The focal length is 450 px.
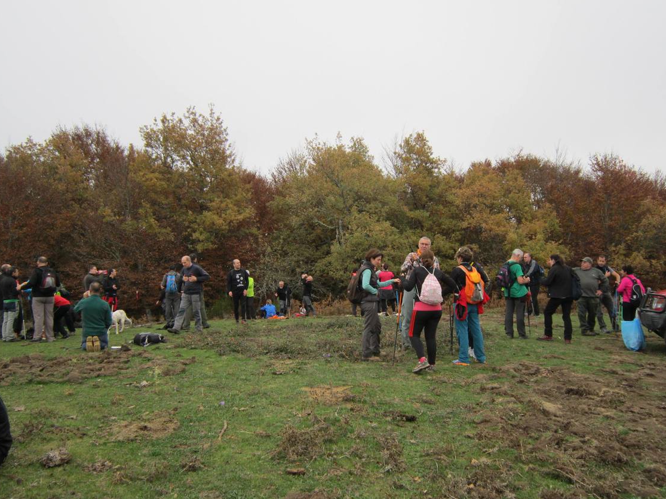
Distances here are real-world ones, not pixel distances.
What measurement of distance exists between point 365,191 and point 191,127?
12282mm

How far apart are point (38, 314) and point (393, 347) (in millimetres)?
8500

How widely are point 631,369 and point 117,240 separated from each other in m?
26.0

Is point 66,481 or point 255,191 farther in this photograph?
point 255,191

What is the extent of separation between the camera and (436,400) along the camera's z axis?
5.50m

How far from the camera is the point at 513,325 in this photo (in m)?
12.4

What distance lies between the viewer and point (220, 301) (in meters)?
24.9

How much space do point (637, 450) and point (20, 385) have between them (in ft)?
24.1

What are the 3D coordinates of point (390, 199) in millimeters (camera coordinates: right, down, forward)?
(3986, -3478, 31214)

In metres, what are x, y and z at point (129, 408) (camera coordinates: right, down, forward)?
(-2.36, 1.85, 5.31)

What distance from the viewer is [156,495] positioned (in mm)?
3364

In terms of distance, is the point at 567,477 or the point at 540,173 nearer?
the point at 567,477

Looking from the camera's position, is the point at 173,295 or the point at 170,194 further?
the point at 170,194

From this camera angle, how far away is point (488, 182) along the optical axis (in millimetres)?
31602

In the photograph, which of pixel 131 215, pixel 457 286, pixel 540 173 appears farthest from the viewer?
pixel 540 173

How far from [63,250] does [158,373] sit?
80.2ft

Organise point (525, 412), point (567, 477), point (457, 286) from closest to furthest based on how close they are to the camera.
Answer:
point (567, 477), point (525, 412), point (457, 286)

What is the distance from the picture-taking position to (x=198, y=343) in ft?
31.4

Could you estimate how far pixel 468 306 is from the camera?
7592mm

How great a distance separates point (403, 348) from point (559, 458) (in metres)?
5.05

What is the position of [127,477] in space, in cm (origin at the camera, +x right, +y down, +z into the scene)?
(-163, 180, 362)

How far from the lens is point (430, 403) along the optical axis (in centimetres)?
539

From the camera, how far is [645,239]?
28.4 m
